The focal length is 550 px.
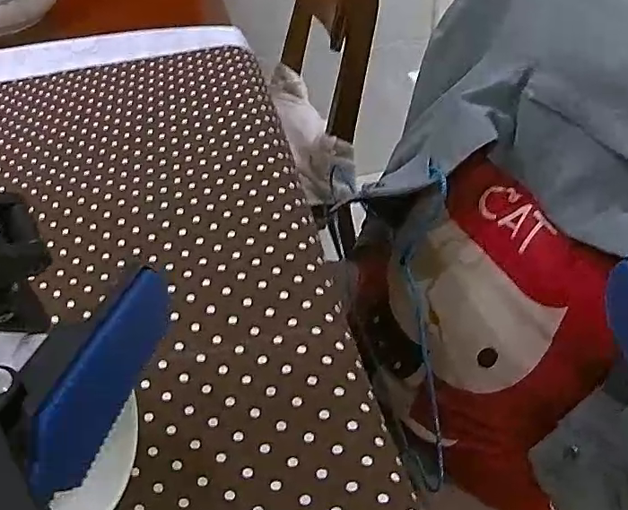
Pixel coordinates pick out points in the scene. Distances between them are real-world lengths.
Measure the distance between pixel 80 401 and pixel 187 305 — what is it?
175 millimetres

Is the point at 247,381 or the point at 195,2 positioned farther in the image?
the point at 195,2

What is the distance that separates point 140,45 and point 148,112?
0.140 meters

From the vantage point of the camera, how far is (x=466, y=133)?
0.432 m

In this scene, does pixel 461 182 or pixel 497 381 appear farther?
pixel 461 182

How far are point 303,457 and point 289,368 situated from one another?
0.043 m

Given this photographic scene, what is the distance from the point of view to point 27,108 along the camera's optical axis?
410mm

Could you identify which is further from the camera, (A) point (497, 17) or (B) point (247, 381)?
(A) point (497, 17)

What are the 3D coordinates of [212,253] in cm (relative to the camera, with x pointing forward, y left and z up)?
(28.6, 5.3, 0.0)

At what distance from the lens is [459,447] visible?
1.568 ft

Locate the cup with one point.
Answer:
(103, 479)

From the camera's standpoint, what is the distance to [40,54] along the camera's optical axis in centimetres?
48.3

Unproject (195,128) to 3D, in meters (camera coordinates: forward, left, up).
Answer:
(0.380, 0.085, 0.086)

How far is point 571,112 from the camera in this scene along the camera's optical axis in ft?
1.290

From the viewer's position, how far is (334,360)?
0.771ft

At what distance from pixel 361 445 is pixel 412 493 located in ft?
0.087

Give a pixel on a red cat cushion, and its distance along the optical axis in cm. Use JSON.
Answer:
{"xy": [501, 318], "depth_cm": 44.1}

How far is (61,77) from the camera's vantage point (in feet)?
1.465

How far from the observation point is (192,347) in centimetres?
24.3
